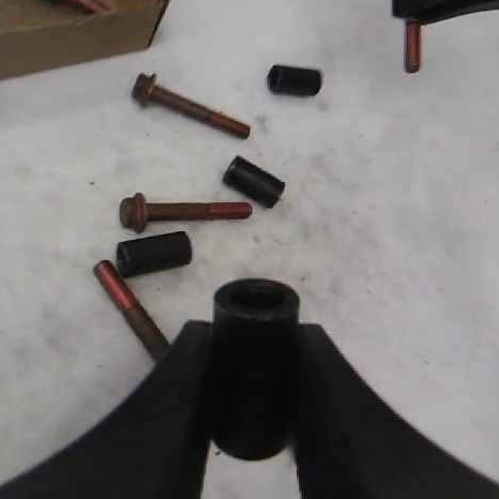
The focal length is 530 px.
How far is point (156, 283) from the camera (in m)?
0.265
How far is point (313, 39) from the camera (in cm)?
40.2
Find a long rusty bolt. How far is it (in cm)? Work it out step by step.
Location: (146, 91)
Opposite edges: (136, 83), (228, 133)
Apparent size = sqrt((228 - 136)^2 + (133 - 83)^2) = 105 px
Actual size: about 6.2 cm
Distance from the camera = focal length * actual size / apparent size = 530 * 6.2 / 105 = 31.3 cm
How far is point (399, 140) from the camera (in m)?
0.387
